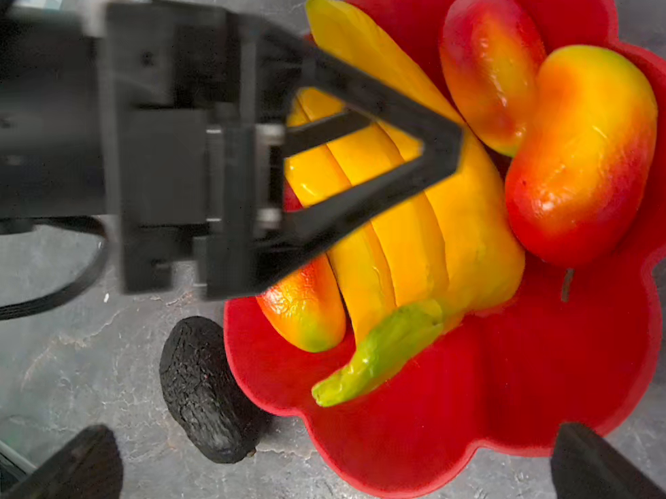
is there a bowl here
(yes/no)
Yes.
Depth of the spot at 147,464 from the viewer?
~0.368 metres.
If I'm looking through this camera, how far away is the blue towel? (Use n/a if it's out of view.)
n/a
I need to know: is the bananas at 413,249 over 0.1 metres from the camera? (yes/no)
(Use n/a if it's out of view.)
Yes.
